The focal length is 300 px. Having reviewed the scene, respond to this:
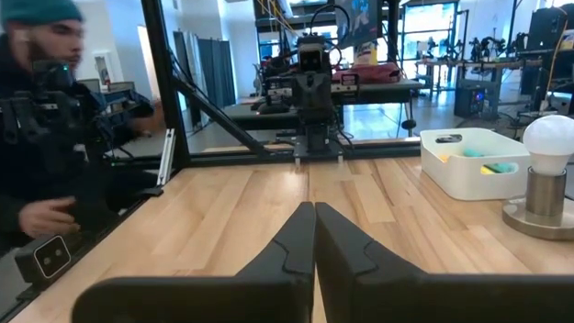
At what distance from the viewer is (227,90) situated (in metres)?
4.937

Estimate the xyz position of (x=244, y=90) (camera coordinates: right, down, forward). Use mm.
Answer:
(-691, -1168, 4907)

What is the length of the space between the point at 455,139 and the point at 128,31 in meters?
5.438

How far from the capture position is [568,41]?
3.454 metres

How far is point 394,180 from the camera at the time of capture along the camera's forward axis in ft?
2.002

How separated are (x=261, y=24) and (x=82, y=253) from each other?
4.691 meters

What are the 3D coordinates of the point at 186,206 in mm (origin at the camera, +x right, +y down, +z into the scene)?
(-191, 85, 568)

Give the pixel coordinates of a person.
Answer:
(49, 217)

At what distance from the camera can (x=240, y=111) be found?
3.849ft

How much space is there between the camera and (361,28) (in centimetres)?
105.2

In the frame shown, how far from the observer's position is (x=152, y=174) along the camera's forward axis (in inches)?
29.64

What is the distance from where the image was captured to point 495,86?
12.942 feet

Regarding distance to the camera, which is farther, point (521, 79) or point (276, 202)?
point (521, 79)

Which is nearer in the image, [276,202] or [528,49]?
[276,202]

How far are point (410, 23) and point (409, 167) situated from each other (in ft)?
14.717

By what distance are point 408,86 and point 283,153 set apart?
53.4 cm

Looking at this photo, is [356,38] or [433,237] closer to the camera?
[433,237]

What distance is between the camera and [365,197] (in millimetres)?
544
